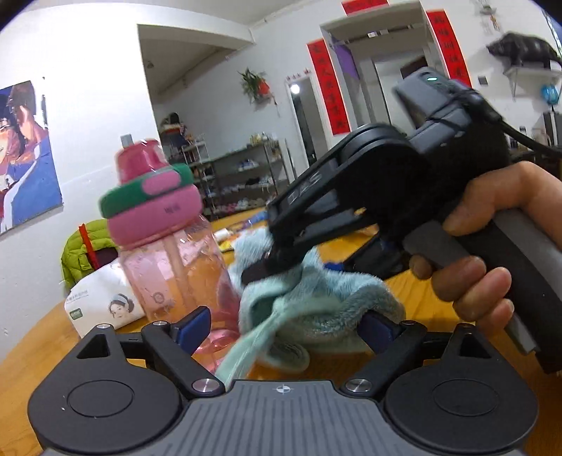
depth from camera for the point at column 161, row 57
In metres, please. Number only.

2.312

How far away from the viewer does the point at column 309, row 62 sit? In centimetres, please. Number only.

227.6

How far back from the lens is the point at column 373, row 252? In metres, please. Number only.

0.179

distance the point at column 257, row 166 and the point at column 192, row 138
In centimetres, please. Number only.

129.7

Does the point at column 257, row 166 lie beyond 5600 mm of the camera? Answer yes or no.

No.

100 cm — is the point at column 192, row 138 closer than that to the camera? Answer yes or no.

No.

